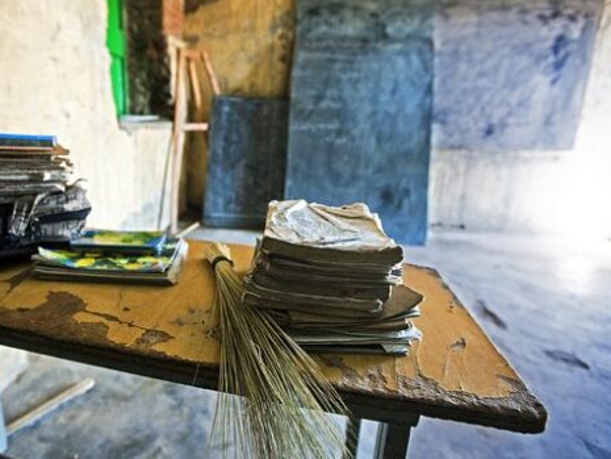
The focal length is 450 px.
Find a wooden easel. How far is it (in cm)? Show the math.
Location: (180, 117)
Edge pixels: (170, 230), (195, 50)
Apparent span = sqrt((195 - 170)^2 + (230 - 50)^2) = 182 px
Actual span: about 121.9 cm
Depth = focal length * actual span / apparent span = 450 * 121.9 / 182 = 301.4 cm
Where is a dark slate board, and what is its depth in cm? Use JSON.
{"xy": [364, 107], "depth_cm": 308.4}
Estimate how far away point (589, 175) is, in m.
3.17
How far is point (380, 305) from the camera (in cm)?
87.4
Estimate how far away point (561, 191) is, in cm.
321.4
